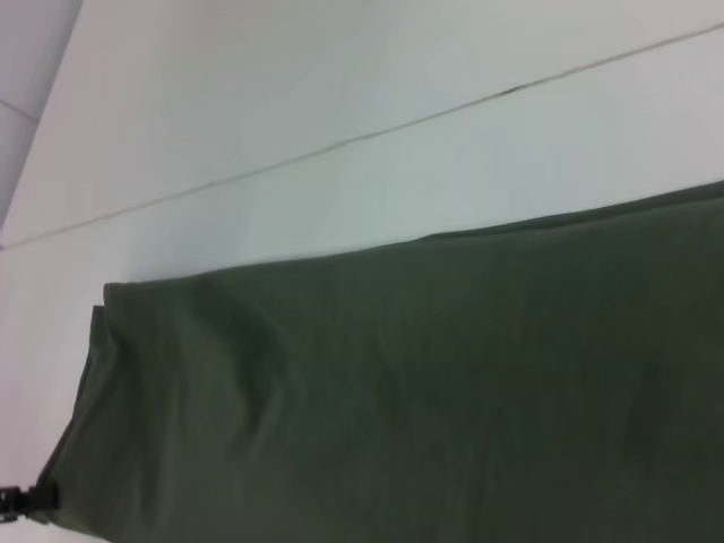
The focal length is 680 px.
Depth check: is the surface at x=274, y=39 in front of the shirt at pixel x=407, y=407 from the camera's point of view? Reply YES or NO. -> NO
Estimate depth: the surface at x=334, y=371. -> 0.424 m
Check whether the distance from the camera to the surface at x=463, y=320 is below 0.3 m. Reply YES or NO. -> NO
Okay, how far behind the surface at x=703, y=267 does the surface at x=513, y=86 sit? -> 0.118 m
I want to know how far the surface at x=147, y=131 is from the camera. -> 0.725 m
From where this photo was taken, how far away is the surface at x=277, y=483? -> 0.419 m
